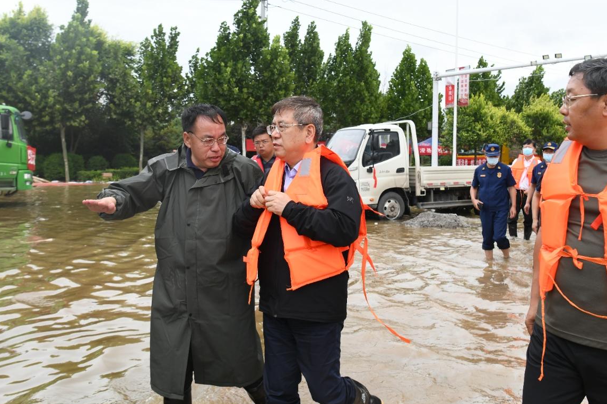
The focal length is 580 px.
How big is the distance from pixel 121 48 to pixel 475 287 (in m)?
29.2

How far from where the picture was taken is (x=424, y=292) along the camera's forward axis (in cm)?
705

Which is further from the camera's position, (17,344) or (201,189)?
(17,344)

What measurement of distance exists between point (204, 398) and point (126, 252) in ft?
18.0

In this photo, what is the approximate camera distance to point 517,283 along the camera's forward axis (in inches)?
295

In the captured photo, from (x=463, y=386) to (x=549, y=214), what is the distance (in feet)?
7.19

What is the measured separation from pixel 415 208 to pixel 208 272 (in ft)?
47.0

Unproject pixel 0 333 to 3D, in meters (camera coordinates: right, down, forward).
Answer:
(-2.69, 1.17, 5.26)

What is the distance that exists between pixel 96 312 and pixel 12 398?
1974 mm

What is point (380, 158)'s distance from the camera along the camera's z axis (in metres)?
13.7

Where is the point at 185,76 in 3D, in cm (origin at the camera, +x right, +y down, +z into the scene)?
(-633, -677, 3111)

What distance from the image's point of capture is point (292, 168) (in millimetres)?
3228

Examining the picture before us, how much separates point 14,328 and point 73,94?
2545 cm

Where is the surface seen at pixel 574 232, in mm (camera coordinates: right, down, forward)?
(1114, 124, 2392)

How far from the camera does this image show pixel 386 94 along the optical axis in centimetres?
3448

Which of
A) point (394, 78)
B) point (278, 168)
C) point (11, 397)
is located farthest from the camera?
point (394, 78)

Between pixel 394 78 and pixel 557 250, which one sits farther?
pixel 394 78

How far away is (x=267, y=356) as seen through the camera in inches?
126

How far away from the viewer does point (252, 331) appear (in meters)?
3.40

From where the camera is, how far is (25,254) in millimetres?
8816

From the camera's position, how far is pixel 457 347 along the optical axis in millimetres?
5085

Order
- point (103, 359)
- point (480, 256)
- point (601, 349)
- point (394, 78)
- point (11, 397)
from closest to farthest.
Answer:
point (601, 349), point (11, 397), point (103, 359), point (480, 256), point (394, 78)

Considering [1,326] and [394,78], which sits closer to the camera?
[1,326]
